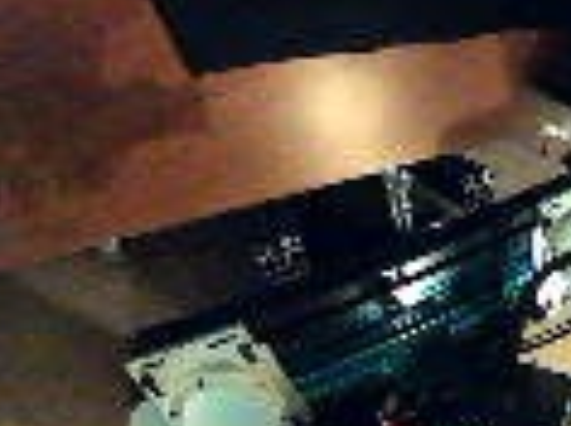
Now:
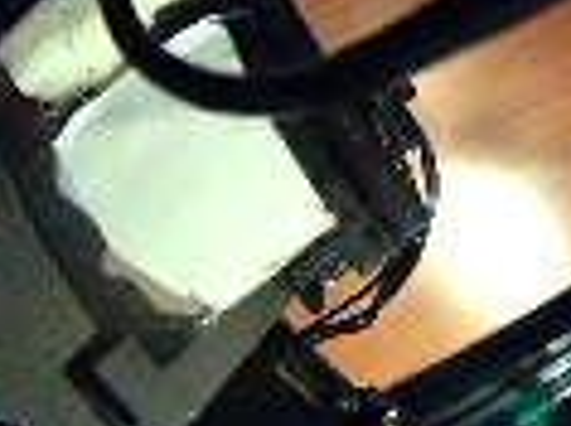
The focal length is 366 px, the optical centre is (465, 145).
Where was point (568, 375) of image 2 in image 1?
[415, 311]
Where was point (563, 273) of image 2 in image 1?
[397, 153]
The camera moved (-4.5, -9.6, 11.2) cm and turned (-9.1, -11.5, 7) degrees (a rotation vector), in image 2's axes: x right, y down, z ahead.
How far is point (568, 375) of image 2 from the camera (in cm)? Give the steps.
In image 1: (415, 311)
Lens distortion: too large to triangulate
Depth by eye ≈ 29.6 cm
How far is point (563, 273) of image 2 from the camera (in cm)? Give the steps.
In image 1: (397, 153)
Lens distortion: too large to triangulate
Depth by eye ≈ 16.7 cm
